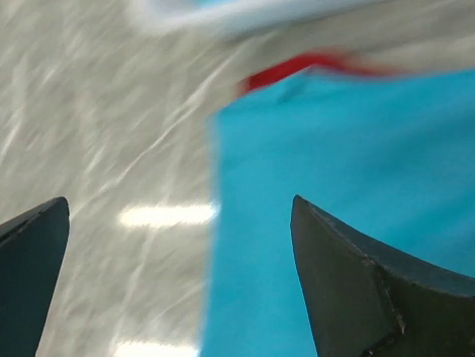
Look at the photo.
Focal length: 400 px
estimated depth of the teal cloth at (402, 159) (centimeters)	23
side shift to align with the teal cloth at (402, 159) (centimeters; positive means right)	13
